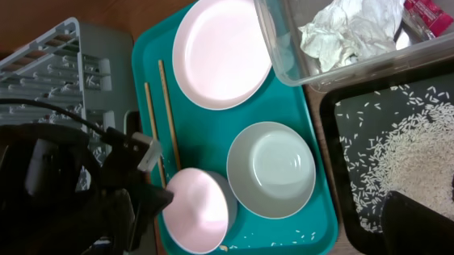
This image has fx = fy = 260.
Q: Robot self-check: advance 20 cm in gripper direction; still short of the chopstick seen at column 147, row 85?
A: yes
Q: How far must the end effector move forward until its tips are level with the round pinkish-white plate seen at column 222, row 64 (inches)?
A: 13.1 in in the pointing direction.
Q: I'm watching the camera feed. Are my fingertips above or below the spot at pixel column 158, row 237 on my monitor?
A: The fingertips appear above the spot at pixel column 158, row 237 in the camera image.
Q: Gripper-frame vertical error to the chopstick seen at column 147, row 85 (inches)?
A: In the gripper's own frame, the vertical correction needed to align with the chopstick seen at column 147, row 85 is 3.7 in down.
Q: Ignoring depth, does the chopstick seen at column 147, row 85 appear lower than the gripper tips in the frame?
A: No.
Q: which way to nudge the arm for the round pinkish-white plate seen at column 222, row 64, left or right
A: Going by the photo, left.
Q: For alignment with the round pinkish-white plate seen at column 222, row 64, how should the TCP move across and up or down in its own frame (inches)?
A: It's 2.1 in to the left and 1.5 in down.
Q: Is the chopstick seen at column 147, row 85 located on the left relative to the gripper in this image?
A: yes
